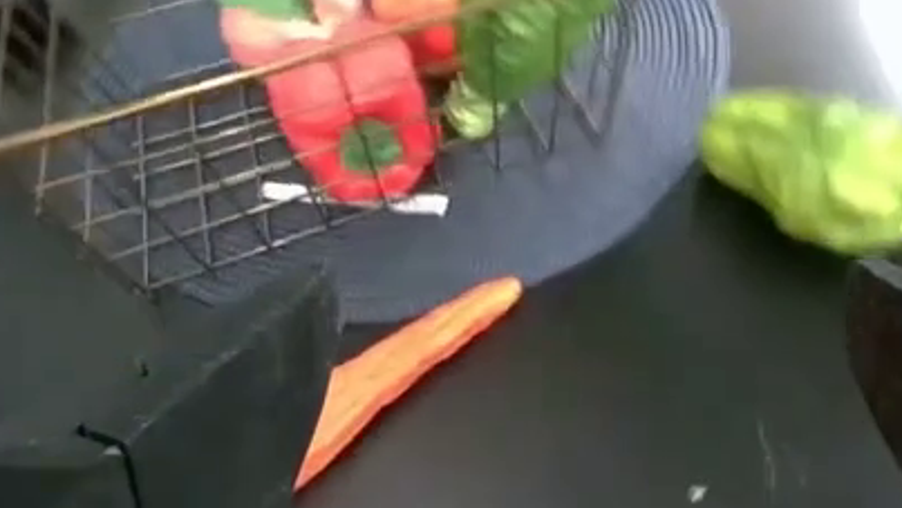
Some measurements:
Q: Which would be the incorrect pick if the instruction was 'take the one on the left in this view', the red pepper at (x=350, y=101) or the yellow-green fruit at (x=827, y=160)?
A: the yellow-green fruit
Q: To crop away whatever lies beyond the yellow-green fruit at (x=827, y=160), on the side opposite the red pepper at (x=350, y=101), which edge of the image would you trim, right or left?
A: right
